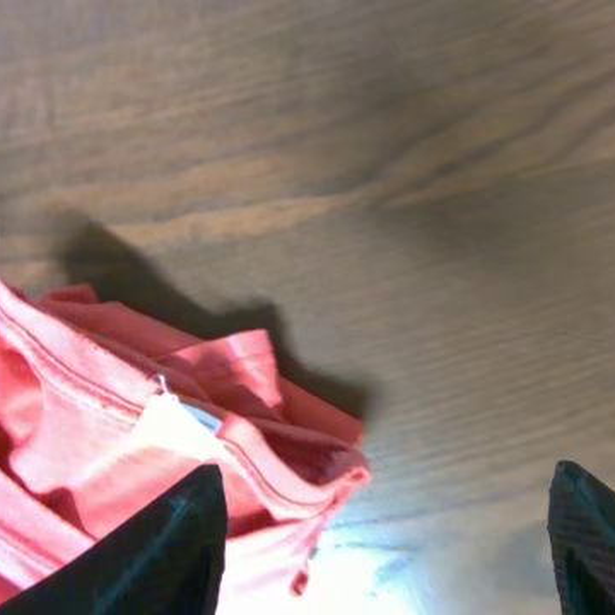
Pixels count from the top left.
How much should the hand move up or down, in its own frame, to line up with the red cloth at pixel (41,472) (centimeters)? 9 cm down
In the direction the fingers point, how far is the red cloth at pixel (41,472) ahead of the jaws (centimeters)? about 10 cm
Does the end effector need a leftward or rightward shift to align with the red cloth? left
